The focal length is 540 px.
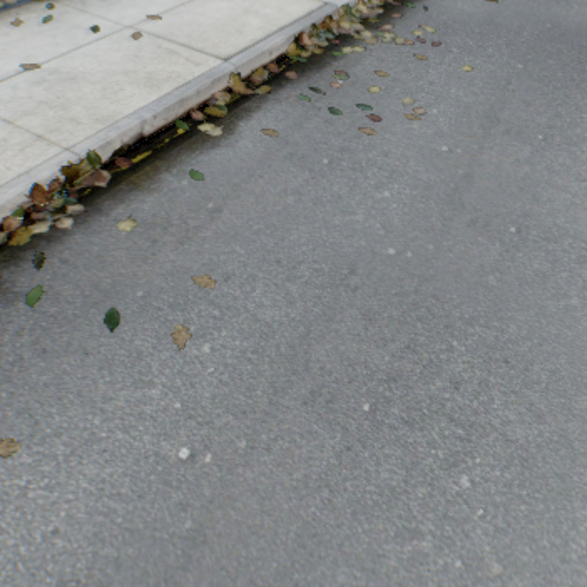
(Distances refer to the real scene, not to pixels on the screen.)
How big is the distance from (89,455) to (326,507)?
50.3 inches

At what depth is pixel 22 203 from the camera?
14.2 feet

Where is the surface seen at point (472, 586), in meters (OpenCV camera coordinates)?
(0.84, 1.35, 2.43)

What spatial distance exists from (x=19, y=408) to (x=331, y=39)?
16.6ft

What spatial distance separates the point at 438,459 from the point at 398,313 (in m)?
1.01

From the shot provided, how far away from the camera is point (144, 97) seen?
5.05 metres

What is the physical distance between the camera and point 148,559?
2678mm

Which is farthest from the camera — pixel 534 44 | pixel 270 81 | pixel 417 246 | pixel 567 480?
pixel 534 44

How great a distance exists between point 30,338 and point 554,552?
3.20m

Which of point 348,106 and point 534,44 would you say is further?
point 534,44

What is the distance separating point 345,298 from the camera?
361 centimetres

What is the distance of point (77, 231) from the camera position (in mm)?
4212

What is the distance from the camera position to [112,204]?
4.39 metres

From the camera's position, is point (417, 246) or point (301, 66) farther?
point (301, 66)

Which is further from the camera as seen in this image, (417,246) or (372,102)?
(372,102)

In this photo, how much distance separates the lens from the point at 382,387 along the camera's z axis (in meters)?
3.14

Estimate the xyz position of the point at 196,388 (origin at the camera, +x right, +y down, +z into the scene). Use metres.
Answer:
(-0.53, 0.54, 3.25)

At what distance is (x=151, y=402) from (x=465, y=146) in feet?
11.2

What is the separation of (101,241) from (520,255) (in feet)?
10.1

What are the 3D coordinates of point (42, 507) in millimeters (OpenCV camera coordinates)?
(-1183, 1036, 2892)

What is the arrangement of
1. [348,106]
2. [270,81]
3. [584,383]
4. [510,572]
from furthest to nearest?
[270,81] → [348,106] → [584,383] → [510,572]

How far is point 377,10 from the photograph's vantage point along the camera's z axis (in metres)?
6.71

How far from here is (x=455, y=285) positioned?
3611 millimetres
